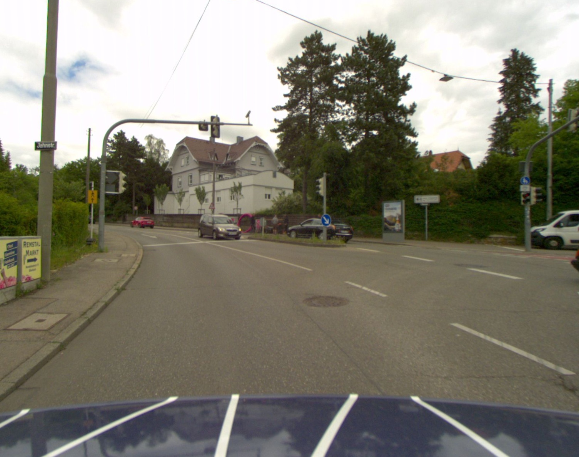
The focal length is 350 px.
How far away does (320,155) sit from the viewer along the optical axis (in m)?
26.0

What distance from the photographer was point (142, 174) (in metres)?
57.0

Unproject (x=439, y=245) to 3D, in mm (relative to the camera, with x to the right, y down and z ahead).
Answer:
(8418, 996, 22072)

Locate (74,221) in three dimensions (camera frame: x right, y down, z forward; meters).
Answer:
(-9.56, -0.30, 14.19)

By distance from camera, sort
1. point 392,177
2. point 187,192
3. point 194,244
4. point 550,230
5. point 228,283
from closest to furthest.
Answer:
point 228,283 < point 194,244 < point 550,230 < point 392,177 < point 187,192

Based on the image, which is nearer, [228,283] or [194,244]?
[228,283]

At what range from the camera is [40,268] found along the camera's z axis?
6764 mm

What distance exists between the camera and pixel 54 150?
6735 mm

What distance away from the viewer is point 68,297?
6.38m

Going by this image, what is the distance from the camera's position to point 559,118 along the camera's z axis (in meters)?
27.0

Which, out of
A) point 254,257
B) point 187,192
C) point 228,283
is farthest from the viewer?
point 187,192

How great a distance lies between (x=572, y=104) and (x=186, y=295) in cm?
2902

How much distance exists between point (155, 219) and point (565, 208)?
4581 centimetres

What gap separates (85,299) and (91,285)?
1.34m

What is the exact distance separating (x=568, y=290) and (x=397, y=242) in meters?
13.7

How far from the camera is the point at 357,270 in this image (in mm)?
10538

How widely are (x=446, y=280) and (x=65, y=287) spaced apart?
9.05 m

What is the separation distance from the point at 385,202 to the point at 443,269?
686 inches

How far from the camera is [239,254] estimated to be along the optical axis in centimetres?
1414

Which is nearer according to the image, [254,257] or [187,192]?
[254,257]

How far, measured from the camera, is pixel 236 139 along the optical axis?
203ft

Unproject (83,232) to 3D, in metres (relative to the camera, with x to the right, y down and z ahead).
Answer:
(-10.29, 0.19, 15.99)

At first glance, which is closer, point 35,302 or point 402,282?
point 35,302
